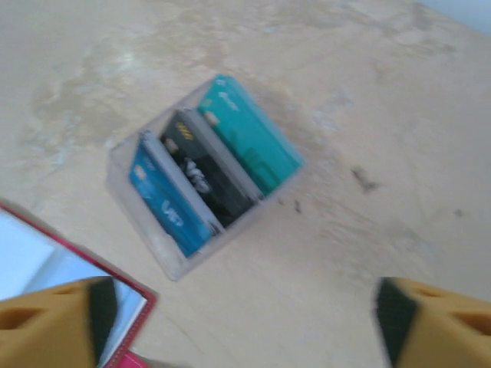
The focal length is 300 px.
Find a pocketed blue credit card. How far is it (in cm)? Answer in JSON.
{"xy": [179, 210], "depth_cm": 21.8}
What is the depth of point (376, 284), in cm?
26.3
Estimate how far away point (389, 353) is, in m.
0.08
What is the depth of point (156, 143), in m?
0.23
